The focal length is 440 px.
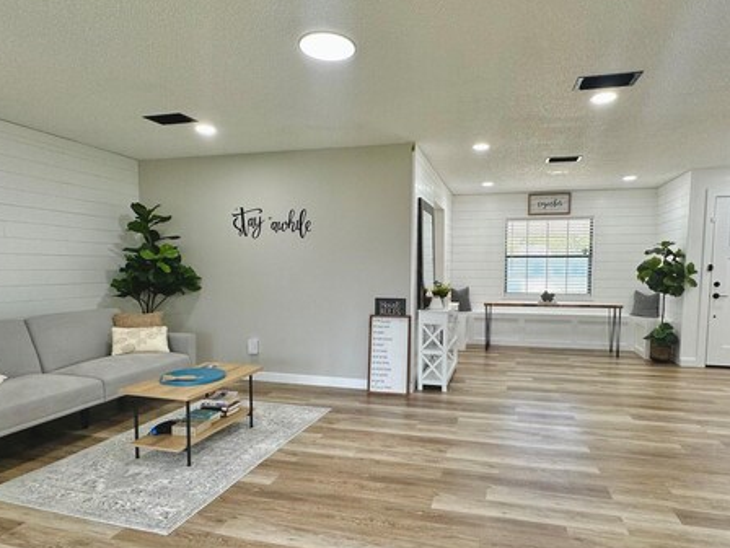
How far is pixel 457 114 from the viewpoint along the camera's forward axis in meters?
3.52

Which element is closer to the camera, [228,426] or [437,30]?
[437,30]

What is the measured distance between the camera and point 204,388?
2.88 metres

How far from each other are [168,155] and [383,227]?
2535 millimetres

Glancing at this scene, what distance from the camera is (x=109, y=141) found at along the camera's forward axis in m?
4.57

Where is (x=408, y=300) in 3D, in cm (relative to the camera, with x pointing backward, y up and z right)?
(-442, -28, 45)

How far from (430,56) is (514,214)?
16.6 ft

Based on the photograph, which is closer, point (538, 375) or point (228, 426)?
point (228, 426)

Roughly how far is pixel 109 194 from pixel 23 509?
139 inches

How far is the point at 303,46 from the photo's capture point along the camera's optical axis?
8.22ft

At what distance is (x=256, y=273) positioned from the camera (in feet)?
16.1

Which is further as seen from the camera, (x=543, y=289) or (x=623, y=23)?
(x=543, y=289)

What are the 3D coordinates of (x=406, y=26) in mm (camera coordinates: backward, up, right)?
(-2269, 1214, 215)

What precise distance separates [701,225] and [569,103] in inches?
138

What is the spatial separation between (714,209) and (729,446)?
138 inches

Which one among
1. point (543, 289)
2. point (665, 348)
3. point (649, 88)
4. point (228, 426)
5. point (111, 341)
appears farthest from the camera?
point (543, 289)

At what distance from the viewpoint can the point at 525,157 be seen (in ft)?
15.8

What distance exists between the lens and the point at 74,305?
4.67m

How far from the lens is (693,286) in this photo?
5.31 metres

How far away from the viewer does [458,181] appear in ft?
20.8

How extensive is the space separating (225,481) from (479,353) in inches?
186

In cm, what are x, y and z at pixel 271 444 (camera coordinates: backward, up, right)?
(-309, -120, -65)

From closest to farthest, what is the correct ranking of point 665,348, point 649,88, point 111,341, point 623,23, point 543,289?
1. point 623,23
2. point 649,88
3. point 111,341
4. point 665,348
5. point 543,289
